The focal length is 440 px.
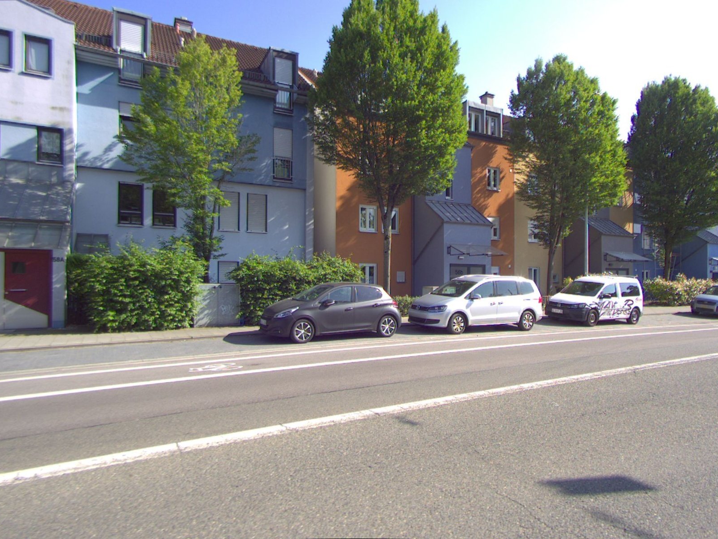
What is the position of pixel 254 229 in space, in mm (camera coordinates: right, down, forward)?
(-4278, -1573, 18058)

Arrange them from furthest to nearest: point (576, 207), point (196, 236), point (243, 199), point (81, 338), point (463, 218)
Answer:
1. point (576, 207)
2. point (463, 218)
3. point (243, 199)
4. point (196, 236)
5. point (81, 338)

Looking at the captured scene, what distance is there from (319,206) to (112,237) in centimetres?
946

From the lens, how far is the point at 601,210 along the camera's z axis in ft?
91.3

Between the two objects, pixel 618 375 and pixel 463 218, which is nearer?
pixel 618 375

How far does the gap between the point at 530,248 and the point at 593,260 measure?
3.51m

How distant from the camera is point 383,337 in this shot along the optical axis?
11928 mm

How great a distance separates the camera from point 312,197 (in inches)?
897

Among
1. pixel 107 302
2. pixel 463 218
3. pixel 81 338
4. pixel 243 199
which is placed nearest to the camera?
pixel 81 338

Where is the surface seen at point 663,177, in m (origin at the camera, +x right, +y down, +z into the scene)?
(17.95, -5.19, 26.14)

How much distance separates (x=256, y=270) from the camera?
45.1 feet

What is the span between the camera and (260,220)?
18.3 meters

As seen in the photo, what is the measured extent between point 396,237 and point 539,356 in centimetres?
1423

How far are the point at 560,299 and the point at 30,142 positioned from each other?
61.5 ft

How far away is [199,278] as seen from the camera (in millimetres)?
14754

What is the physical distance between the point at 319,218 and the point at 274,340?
11.8 meters

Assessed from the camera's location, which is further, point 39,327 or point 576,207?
point 576,207

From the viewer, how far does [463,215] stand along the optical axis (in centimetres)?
2122

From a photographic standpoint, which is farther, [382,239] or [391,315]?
[382,239]

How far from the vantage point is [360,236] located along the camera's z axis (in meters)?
21.2

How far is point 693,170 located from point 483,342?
2290 centimetres

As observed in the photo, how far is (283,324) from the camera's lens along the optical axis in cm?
1090

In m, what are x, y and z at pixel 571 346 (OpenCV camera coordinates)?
(4.56, 1.59, 9.47)
